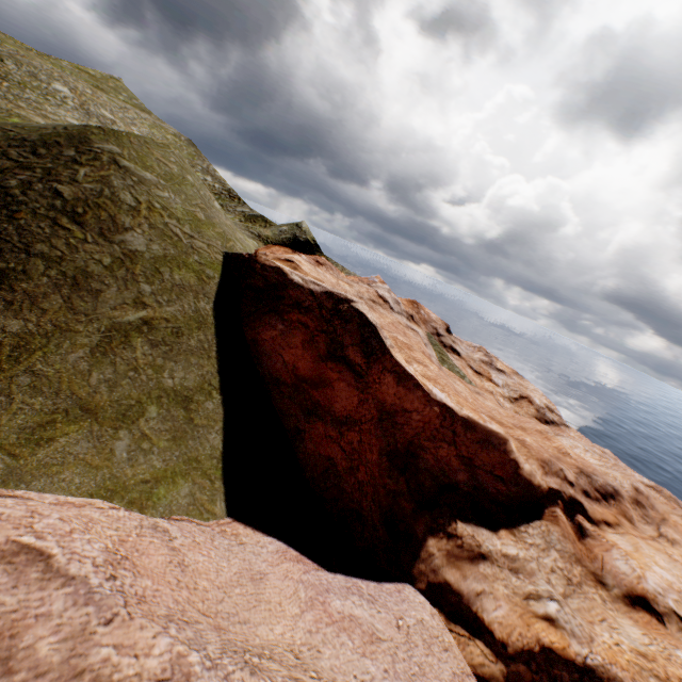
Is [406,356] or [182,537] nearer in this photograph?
[182,537]

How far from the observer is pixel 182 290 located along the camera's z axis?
18812 millimetres

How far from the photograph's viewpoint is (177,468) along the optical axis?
47.6 ft

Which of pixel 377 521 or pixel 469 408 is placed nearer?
pixel 377 521

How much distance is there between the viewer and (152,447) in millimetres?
14305

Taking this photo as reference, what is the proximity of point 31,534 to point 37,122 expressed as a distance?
116 feet

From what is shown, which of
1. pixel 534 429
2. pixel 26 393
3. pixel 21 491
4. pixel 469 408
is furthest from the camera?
pixel 534 429

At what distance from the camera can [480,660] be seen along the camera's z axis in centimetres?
1432

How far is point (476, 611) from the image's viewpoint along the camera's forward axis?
15.4 metres

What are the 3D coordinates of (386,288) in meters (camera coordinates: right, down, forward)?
(4.25, -4.95, 32.00)

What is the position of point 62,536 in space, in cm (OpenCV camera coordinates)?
(-792, 556, 969)

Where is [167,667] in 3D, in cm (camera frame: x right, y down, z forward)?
(-405, 763, 797)

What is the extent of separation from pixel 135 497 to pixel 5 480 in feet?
12.6

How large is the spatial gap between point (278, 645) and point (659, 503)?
32.3 metres

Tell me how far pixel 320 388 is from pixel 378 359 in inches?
150

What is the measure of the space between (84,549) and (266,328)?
42.9ft

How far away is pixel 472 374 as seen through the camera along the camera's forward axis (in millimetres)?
35062

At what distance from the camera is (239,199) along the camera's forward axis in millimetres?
50125

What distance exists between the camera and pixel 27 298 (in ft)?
45.9

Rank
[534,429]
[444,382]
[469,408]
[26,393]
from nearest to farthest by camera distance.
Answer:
[26,393] < [469,408] < [444,382] < [534,429]

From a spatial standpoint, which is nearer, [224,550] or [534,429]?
[224,550]

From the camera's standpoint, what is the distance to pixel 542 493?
840 inches

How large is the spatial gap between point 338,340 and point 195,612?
13.5 metres
